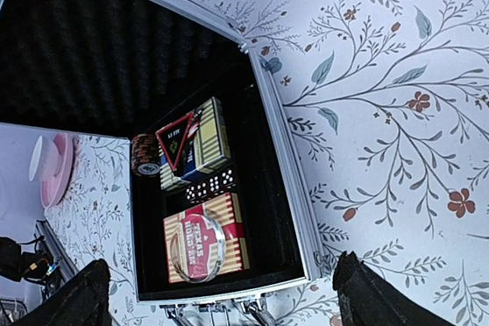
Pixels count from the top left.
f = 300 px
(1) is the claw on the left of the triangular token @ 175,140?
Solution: No.
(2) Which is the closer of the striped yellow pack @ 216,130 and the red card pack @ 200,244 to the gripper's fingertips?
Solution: The red card pack.
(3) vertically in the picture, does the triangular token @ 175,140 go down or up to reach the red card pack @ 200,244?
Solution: Down.
